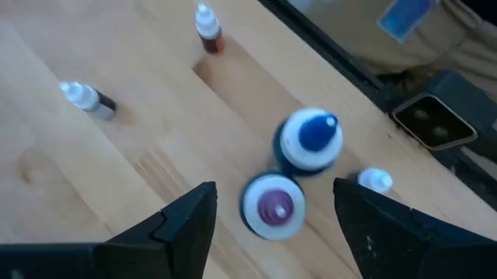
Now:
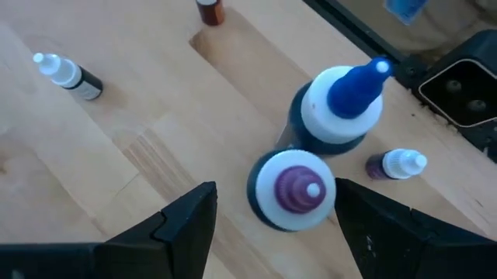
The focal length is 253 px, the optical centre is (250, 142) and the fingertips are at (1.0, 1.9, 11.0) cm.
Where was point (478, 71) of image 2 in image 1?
[439, 105]
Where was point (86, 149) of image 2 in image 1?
[100, 162]
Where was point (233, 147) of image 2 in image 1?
[229, 163]
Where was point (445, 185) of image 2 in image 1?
[415, 200]
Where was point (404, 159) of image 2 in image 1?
[374, 179]
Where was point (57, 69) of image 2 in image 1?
[80, 95]
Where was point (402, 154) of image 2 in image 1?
[373, 174]
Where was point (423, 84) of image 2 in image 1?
[396, 111]
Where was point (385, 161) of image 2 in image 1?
[359, 179]
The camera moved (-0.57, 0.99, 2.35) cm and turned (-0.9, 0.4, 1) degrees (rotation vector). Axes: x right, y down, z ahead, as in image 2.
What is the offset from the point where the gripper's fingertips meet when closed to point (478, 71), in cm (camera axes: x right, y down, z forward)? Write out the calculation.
Same point in image 1: (439, 105)
Lens distortion: small
With the camera's turn undone = (439, 105) rotated by (0.9, -0.4, -1) degrees = (436, 98)
Disparity in x = 436 − 478 = -42 px
Pixels from centre = 436 − 250 = 186 px
Depth = (focal length × move right − pixels from centre × move ahead) / disparity = (253 × (-0.57) − 186 × 2.35) / (-42) = (-144.21 − 437.1) / (-42) = -581.31 / (-42) = 13.8 cm
Right of the camera ≈ 12.6 cm
Down from the camera ≈ -3.9 cm
From the fingertips = (right, down, depth) − fingertips = (12.6, -3.9, 13.8) − (1.0, 1.9, 11.0) = (11.6, -5.8, 2.8) cm
If I closed now, would that point be between the fingertips? no
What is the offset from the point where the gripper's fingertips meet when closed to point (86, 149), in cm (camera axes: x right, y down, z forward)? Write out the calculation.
Same point in image 1: (100, 162)
Lens distortion: small
With the camera's turn undone = (100, 162) rotated by (0.9, -0.4, -1) degrees = (98, 161)
Disparity in x = 98 − 86 = 12 px
Pixels from centre = 98 − 250 = -152 px
Depth = (focal length × move right − pixels from centre × move ahead) / disparity = (253 × (-0.57) − (-152) × 2.35) / 12 = (-144.21 − (-357.2)) / 12 = 212.99 / 12 = 17.7 cm
Right of the camera ≈ -11.6 cm
Down from the camera ≈ 0.5 cm
From the fingertips = (right, down, depth) − fingertips = (-11.6, 0.5, 17.7) − (1.0, 1.9, 11.0) = (-12.6, -1.4, 6.7) cm
If I closed now, would that point be between the fingertips? no
